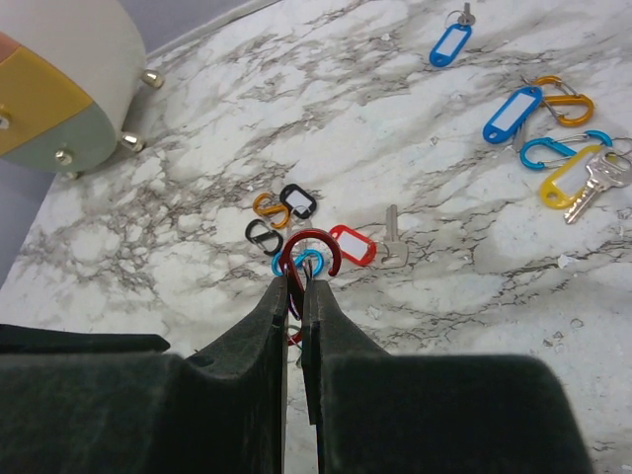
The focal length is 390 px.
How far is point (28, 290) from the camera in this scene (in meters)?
0.540

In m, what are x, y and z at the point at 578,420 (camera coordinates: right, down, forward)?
(0.133, 0.093, 0.196)

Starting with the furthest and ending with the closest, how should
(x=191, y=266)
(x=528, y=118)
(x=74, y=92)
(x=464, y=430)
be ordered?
(x=74, y=92), (x=191, y=266), (x=528, y=118), (x=464, y=430)

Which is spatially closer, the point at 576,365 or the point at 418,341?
the point at 576,365

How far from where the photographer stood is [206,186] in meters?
0.433

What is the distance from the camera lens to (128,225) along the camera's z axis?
480 mm

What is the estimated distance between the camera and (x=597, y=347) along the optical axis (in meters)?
0.205

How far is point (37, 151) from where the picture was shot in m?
0.524

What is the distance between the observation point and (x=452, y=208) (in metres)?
0.279

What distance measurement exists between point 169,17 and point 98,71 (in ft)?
0.774

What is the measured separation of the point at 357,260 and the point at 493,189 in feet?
0.355

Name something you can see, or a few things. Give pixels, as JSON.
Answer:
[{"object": "red carabiner keyring", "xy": [314, 247]}]

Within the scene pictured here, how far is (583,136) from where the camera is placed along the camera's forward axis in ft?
0.827

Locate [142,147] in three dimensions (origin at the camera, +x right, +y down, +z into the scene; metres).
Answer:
(-0.248, -0.129, 0.547)

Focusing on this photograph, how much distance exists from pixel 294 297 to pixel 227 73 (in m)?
0.463

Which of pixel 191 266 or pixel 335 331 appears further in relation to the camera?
pixel 191 266

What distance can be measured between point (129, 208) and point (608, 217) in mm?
493

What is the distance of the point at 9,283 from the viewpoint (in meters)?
0.579
